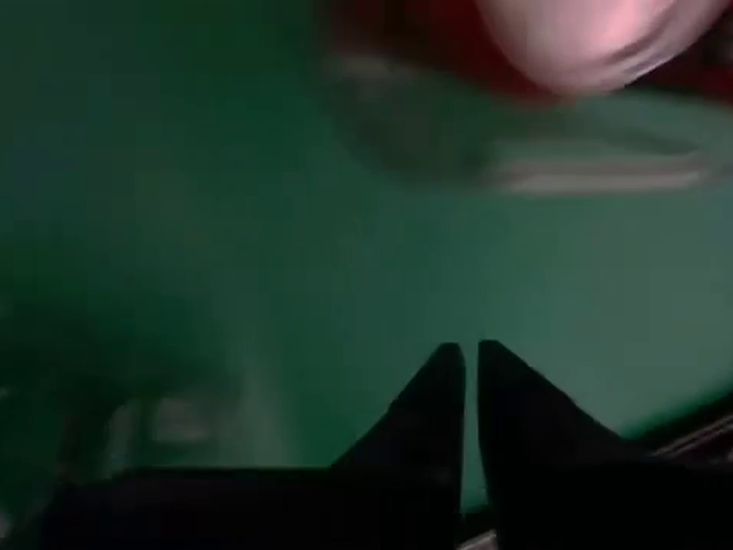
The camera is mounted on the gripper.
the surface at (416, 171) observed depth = 229 mm
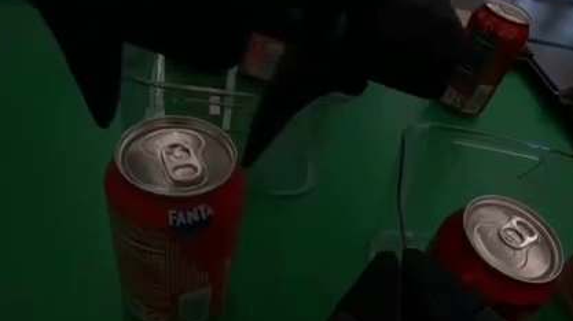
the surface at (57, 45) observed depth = 474 mm
